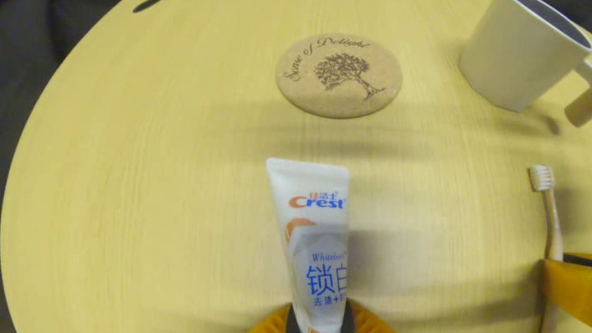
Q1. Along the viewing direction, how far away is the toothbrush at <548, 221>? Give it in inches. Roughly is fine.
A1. 5 in

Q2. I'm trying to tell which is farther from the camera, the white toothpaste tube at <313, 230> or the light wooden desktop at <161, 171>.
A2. The light wooden desktop

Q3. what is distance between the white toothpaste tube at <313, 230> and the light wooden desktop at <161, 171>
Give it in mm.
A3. 127 mm

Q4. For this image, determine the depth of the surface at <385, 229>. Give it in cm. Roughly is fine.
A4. 14 cm

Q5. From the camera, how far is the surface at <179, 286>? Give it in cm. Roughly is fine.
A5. 14 cm

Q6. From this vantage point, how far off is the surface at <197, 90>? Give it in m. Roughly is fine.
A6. 0.19 m

